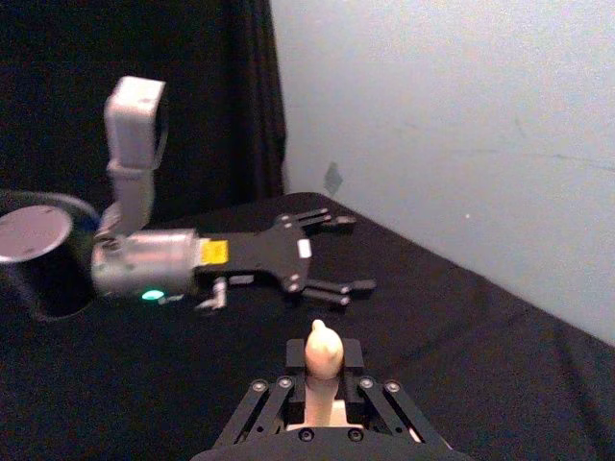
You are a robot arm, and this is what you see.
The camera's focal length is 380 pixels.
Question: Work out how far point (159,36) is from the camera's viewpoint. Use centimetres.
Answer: 77.1 cm

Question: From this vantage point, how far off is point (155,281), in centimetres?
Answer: 29.8 cm

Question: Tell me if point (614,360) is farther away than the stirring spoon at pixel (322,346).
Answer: yes

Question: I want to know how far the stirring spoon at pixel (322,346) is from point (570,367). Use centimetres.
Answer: 33.6 cm

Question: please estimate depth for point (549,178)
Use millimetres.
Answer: 404 mm

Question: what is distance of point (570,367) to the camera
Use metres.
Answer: 0.357 m

